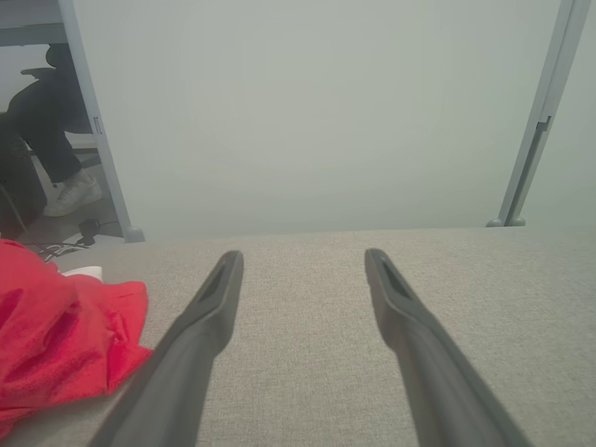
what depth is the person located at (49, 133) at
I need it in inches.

48 in

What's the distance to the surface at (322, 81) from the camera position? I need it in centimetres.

60 cm

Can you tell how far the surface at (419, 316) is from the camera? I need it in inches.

3 in

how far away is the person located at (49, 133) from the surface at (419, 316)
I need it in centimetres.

158 cm

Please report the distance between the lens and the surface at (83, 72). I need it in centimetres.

57 cm

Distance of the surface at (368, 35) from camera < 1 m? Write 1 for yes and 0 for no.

1

